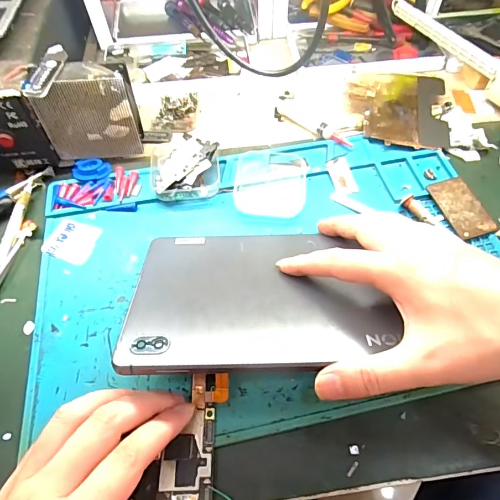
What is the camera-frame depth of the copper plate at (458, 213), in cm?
32.8
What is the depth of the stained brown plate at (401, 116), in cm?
39.5
